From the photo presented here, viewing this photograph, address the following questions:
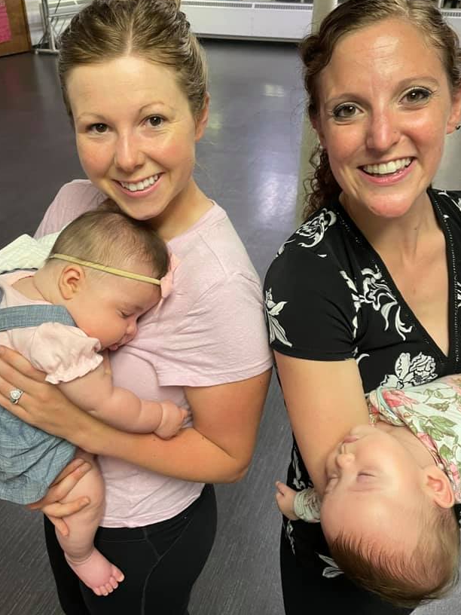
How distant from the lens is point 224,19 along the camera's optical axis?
36.8ft

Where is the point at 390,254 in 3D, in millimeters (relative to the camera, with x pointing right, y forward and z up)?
(317, 1061, 105)

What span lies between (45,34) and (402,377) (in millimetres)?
11190

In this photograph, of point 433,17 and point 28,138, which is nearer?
point 433,17

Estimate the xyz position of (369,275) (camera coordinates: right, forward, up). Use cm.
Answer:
(26, 102, 6)

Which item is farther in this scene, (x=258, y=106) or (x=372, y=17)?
(x=258, y=106)

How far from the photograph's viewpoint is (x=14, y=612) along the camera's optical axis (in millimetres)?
1799

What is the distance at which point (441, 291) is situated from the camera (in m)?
1.08

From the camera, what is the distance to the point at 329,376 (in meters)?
0.96

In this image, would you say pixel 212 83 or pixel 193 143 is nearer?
pixel 193 143

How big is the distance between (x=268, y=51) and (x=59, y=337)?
11.2 m

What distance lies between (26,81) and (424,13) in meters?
8.36

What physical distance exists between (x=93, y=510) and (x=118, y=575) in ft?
0.54

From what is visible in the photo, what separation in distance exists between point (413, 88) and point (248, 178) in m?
4.18

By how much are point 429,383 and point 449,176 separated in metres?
4.60

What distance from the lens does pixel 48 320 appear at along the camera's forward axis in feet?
3.16

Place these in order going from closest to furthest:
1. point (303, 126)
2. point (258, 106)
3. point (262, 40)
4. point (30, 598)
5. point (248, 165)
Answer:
point (30, 598) < point (303, 126) < point (248, 165) < point (258, 106) < point (262, 40)

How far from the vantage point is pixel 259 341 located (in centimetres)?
96

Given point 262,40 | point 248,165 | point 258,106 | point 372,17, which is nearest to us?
point 372,17

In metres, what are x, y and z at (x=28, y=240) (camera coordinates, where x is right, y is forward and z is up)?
(-0.43, 1.13, 0.14)

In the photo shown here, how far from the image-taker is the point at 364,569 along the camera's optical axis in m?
0.91

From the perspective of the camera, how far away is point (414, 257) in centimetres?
109

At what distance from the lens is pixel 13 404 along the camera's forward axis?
0.95 meters
